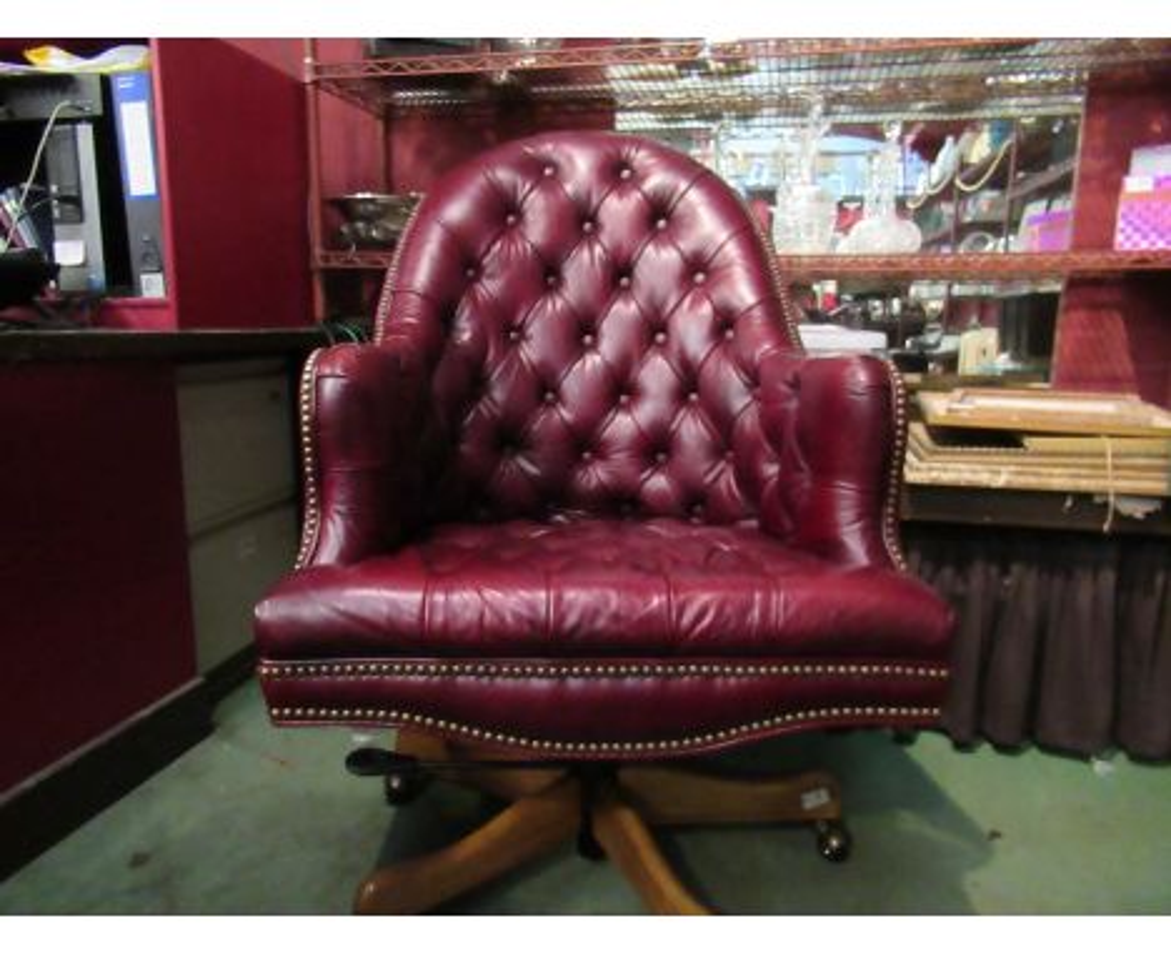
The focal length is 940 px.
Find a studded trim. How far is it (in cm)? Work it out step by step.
Pixel: (594, 671)
Edge pixels: (258, 671), (944, 671)
Size in pixels = 944 - 258 = 686 px
True size ≈ 64.0 cm
Depth = focal length · true size / size in pixels = 940 · 64.0 / 686 = 87.7 cm
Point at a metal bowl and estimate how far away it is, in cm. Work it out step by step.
Pixel: (376, 206)
Edge pixels: (331, 203), (414, 208)
Size in pixels = √((414 - 331)² + (208 - 203)²) = 83 px
True size ≈ 14.5 cm
Depth = focal length · true size / size in pixels = 940 · 14.5 / 83 = 164.2 cm
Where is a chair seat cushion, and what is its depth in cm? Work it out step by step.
Pixel: (604, 599)
Edge pixels: (268, 599), (944, 604)
Size in pixels = √((944 - 268)² + (604 - 599)²) = 676 px
True size ≈ 63.2 cm
Depth = focal length · true size / size in pixels = 940 · 63.2 / 676 = 87.9 cm
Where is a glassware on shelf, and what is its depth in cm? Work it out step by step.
Pixel: (804, 191)
Edge pixels: (801, 254), (814, 101)
Size in pixels = √((814 - 801)² + (254 - 101)²) = 154 px
True size ≈ 26.8 cm
Depth = focal length · true size / size in pixels = 940 · 26.8 / 154 = 163.6 cm
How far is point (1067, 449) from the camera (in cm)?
132.3
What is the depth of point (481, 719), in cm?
87.6
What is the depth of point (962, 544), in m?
1.400
